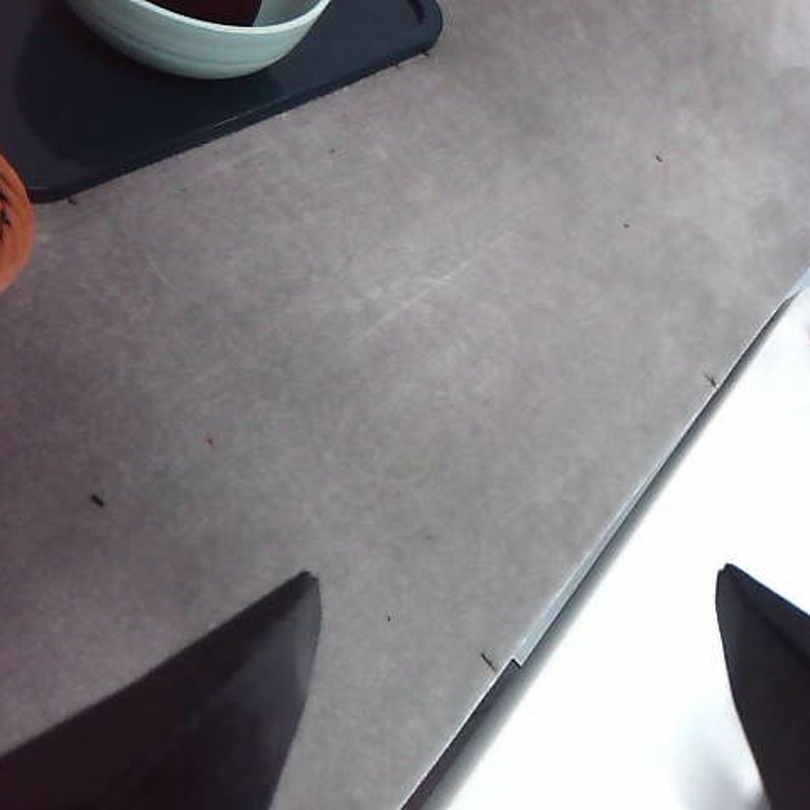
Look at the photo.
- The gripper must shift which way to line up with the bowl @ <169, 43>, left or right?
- Left!
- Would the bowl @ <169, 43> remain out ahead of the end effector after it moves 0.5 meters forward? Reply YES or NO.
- NO
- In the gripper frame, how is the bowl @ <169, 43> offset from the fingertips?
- 0.138 meters left, 0.099 meters up, 0.227 meters forward
